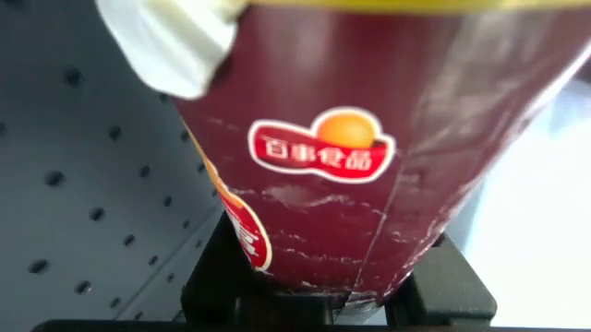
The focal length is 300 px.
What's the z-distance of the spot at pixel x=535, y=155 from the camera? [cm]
About 29.0 cm from the camera.
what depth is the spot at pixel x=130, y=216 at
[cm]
13.6 cm.
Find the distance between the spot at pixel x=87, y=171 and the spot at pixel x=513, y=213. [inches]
Best guess: 11.5 in.
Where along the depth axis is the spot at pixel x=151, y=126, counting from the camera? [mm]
Depth: 127 mm.
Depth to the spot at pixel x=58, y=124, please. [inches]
About 3.8 in.
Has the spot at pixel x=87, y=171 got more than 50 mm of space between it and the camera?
Yep.
